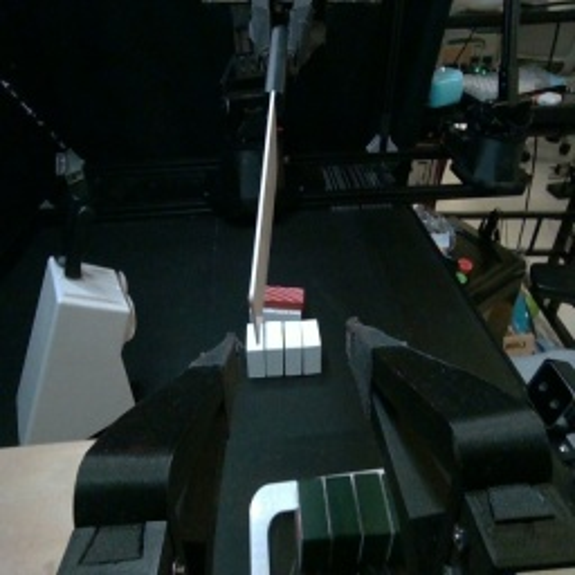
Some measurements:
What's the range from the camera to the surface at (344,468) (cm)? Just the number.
41.4
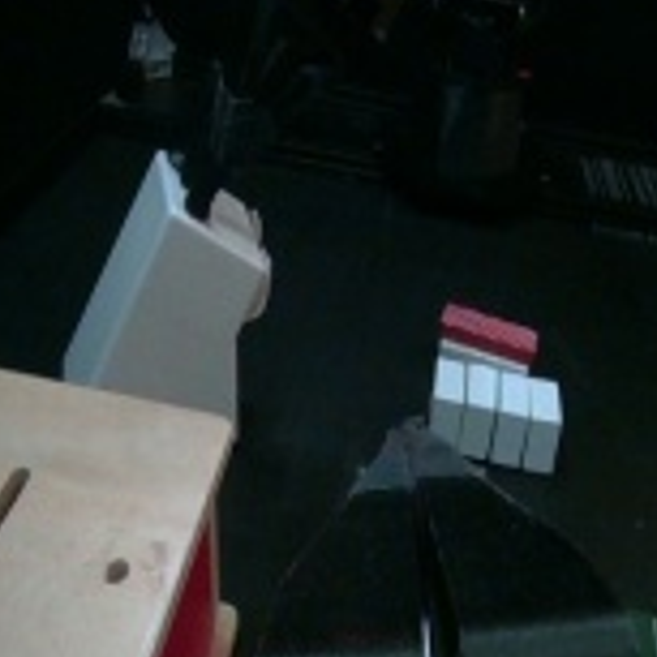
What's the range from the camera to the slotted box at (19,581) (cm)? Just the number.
27.5
